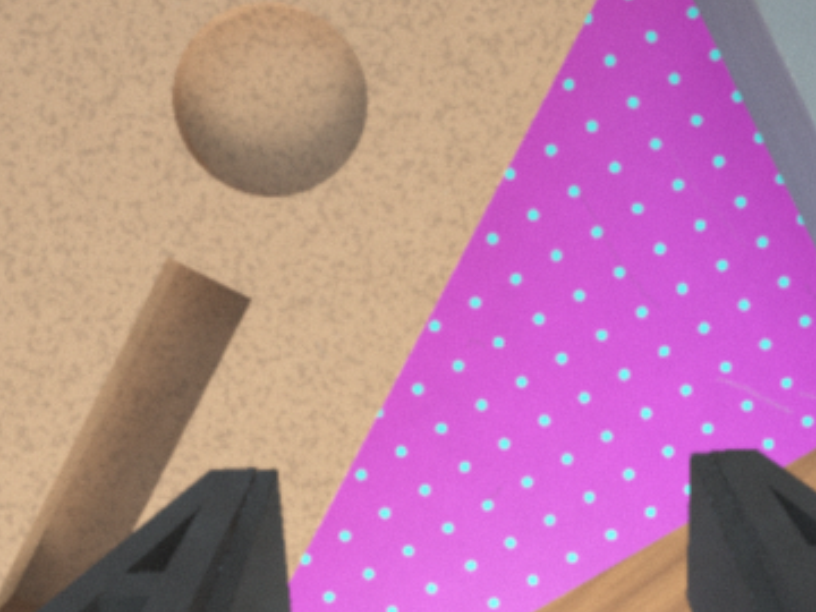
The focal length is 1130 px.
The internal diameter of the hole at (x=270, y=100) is 30 millimetres.
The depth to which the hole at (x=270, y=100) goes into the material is 6 millimetres.
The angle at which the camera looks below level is 82 deg.
